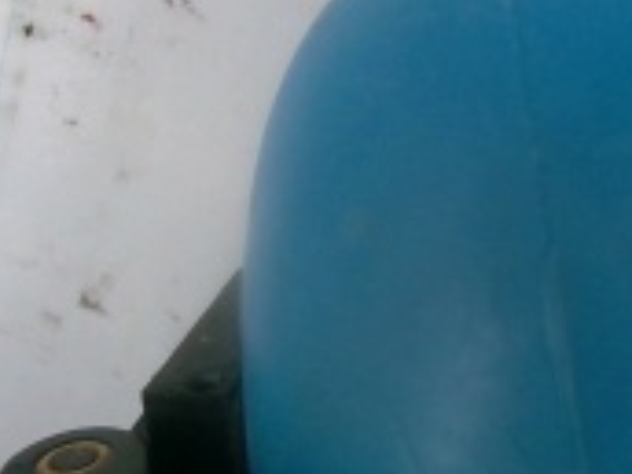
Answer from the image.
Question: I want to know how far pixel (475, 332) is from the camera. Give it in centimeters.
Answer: It's about 6.8 cm away.

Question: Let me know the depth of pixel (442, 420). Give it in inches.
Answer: It's about 2.6 in away.

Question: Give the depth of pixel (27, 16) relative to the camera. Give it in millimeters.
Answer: That's 238 mm.

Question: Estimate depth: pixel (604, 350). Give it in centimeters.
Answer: Roughly 6.4 cm.

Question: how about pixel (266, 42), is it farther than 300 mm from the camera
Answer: No

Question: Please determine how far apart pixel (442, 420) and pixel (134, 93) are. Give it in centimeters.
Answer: Close to 19.1 cm.

